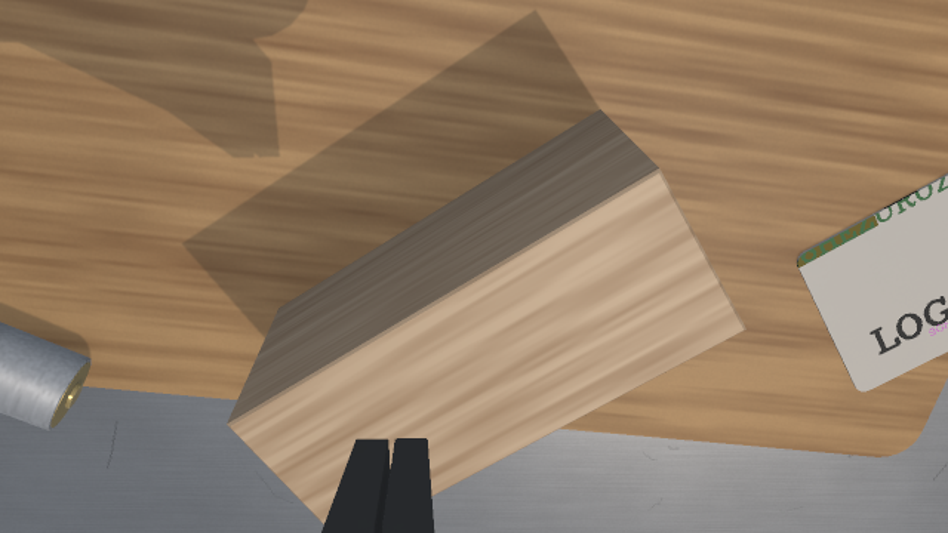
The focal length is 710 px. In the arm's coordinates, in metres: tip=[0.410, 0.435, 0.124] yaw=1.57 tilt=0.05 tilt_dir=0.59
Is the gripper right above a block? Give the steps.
Block: at (489, 320)
Going straight down, the gripper lands at: (406, 356)
Gap right in the picture ≈ 0.016 m
Gap up in the picture ≈ 0.007 m
Picture right, in the arm's axes = (cos(yaw), sin(yaw)) = (cos(1.57), sin(1.57)) = (0.001, 1.000)
Picture up, in the arm's axes = (-sin(yaw), cos(yaw)) = (-1.000, 0.001)
Move = gap right × picture right + gap up × picture up = 0.016 × (0.001, 1.000) + 0.007 × (-1.000, 0.001) = (-0.007, 0.016) m
Goal = tip + move = (0.410, 0.435) + (-0.007, 0.016) = (0.403, 0.451) m
Length of the move = √((-0.007)² + 0.016²) = 0.017 m
Lined up (within 0.02 m)? 0.017 < 0.02, so yes
